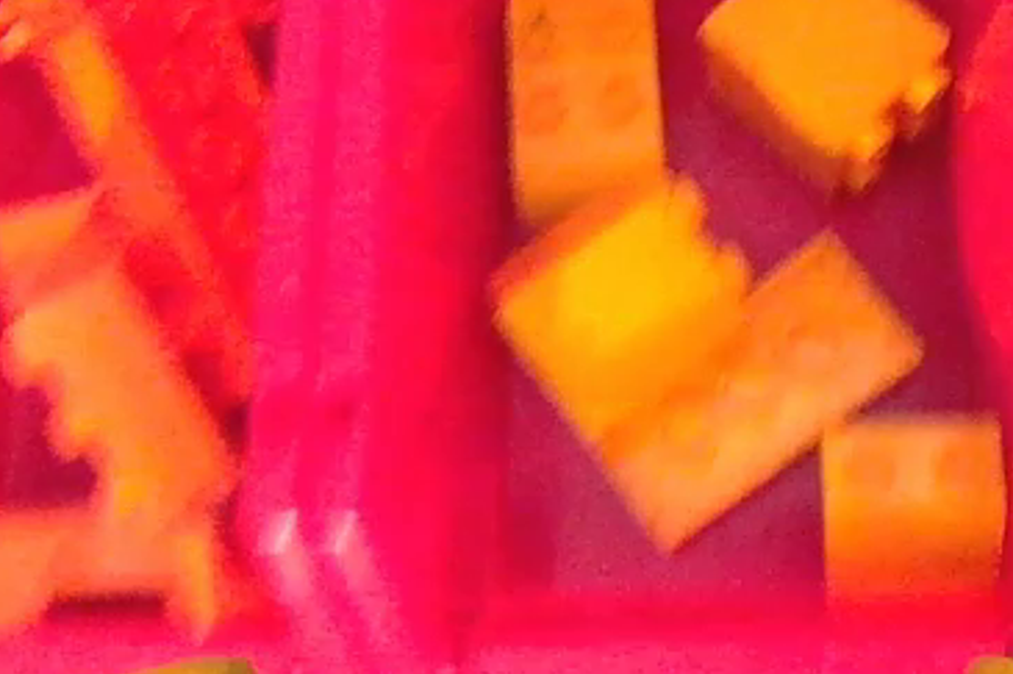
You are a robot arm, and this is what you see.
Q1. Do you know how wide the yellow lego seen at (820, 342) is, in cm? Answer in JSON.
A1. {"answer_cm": 2.6}

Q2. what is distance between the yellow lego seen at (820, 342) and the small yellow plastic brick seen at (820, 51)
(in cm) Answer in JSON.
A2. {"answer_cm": 5.8}

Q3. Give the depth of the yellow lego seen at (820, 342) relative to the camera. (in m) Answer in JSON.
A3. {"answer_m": 0.216}

